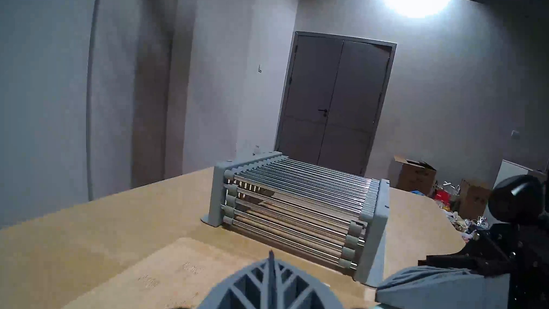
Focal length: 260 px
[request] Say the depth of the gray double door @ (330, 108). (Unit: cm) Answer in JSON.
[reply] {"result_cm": 417.1}
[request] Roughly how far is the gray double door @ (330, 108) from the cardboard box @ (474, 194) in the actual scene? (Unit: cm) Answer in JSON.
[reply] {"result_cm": 239.0}
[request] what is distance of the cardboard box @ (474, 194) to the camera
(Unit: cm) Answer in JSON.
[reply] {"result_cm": 303.7}
